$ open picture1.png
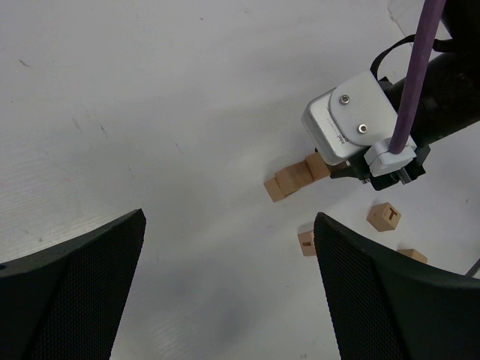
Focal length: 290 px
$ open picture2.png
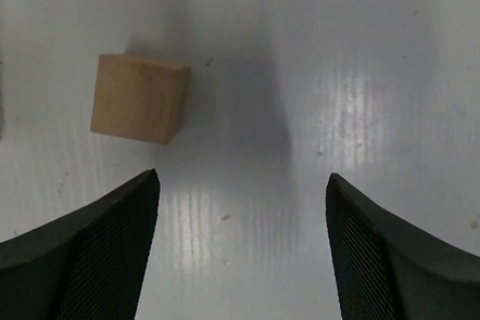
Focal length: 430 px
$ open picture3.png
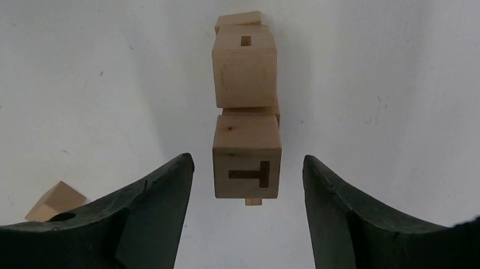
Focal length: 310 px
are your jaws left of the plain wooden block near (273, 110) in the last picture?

Yes

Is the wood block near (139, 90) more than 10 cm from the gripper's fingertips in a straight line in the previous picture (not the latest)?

No

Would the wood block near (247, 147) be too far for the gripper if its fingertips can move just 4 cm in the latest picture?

No

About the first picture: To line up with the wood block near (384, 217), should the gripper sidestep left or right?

Right

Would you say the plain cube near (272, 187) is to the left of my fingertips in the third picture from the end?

No

